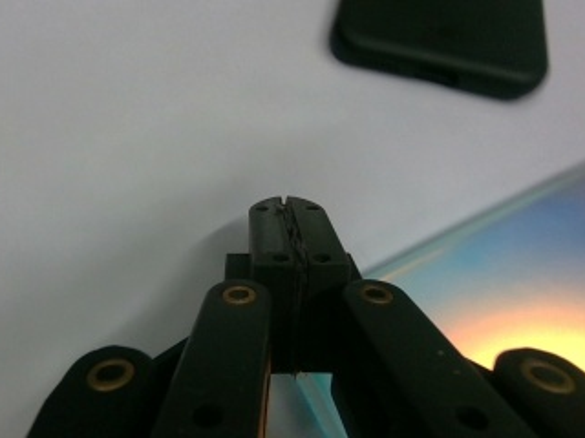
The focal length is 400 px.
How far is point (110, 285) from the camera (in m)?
0.11
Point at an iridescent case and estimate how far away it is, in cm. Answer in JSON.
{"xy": [520, 280], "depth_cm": 11.3}
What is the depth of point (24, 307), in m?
0.10
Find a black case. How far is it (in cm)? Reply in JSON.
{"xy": [465, 44], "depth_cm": 14.0}
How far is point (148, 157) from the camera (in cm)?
12.7
